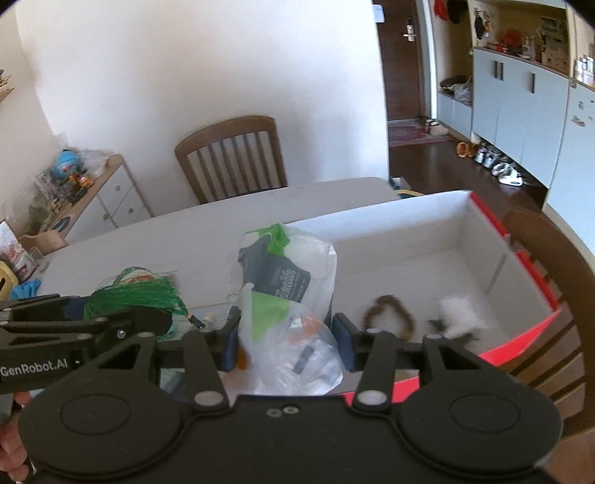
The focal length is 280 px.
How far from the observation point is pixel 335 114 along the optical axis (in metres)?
1.132

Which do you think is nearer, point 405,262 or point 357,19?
point 405,262

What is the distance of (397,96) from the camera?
2.465 meters

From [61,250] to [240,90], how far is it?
0.938 m

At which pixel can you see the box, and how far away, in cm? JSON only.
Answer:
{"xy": [428, 238], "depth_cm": 37.0}

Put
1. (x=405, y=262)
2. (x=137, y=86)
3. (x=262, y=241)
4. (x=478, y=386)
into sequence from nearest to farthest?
(x=478, y=386)
(x=262, y=241)
(x=405, y=262)
(x=137, y=86)

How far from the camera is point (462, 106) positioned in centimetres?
192.2

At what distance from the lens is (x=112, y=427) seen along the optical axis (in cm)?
3.9

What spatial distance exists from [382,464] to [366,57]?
130.3cm

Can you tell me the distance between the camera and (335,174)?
135.0 cm

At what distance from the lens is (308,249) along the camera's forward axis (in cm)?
13.7

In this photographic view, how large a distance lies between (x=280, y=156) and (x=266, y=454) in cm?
120.0

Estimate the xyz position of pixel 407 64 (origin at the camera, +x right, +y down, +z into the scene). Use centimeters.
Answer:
(120.3, -197.9, 220.6)

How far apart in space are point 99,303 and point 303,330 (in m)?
0.134

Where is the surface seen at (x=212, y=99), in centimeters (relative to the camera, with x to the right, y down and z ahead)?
(-34.0, -66.5, 102.6)

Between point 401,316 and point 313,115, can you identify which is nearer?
point 401,316

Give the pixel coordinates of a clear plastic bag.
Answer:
[294, 320]

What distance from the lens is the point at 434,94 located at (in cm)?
226.2

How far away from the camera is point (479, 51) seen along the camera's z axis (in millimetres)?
1344
